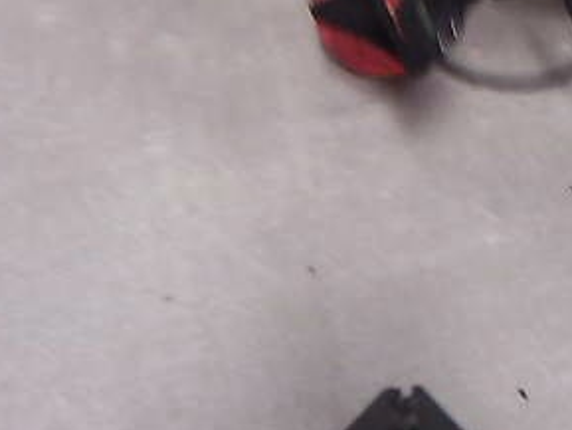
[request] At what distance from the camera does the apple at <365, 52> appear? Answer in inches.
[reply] 19.8 in
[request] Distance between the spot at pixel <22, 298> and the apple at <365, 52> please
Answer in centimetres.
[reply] 22.1 cm
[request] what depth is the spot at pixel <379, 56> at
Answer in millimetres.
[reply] 501 mm
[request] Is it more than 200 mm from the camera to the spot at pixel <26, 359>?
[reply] yes
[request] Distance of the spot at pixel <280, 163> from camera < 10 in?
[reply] no
